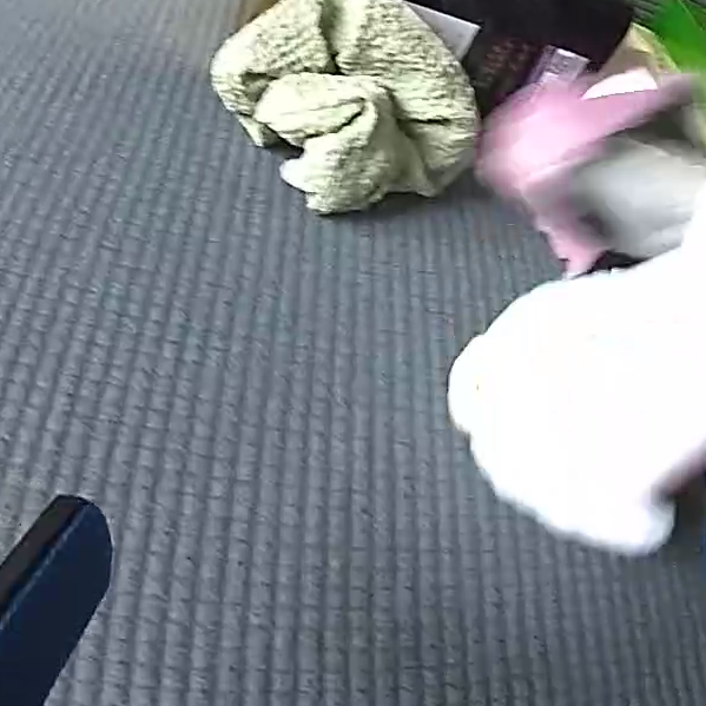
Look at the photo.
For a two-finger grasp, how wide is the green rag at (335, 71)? 9.6 centimeters
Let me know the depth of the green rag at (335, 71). 26.4 centimeters
